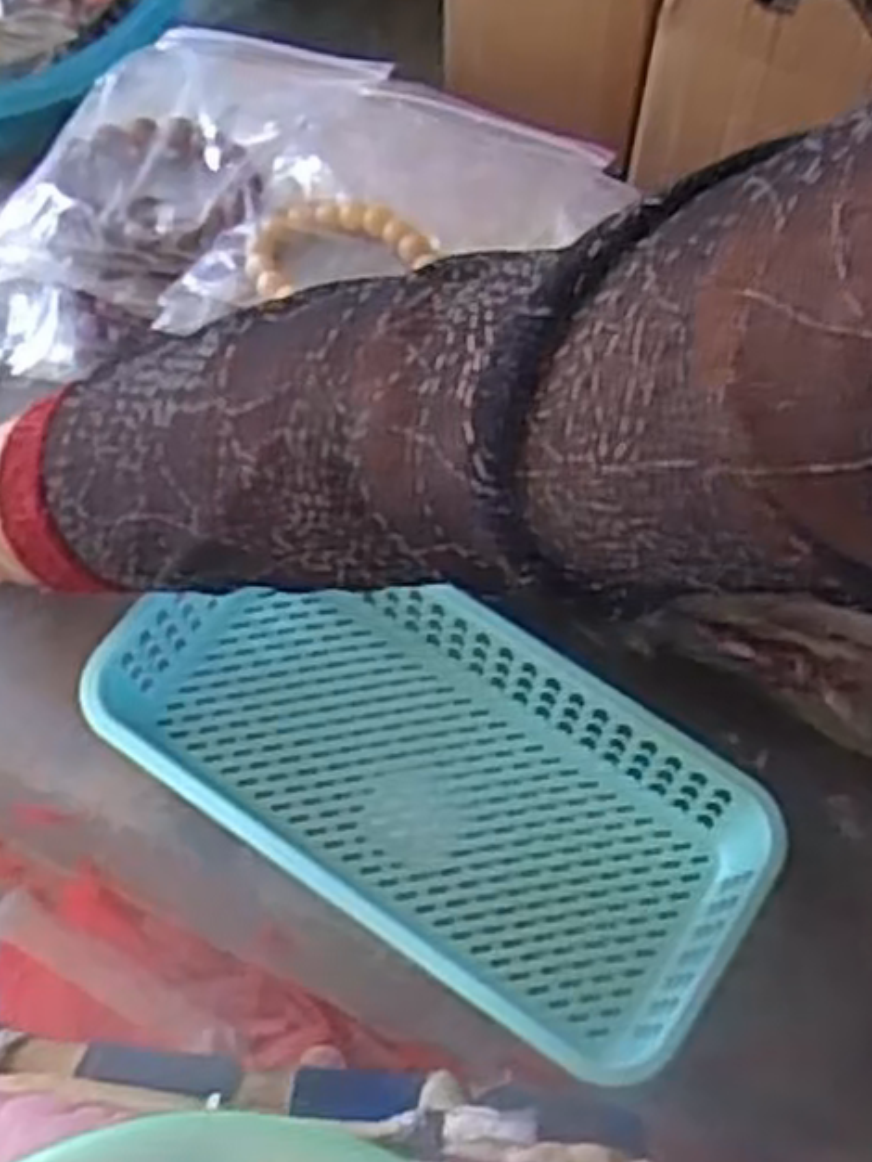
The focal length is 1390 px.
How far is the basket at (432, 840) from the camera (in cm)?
56.1
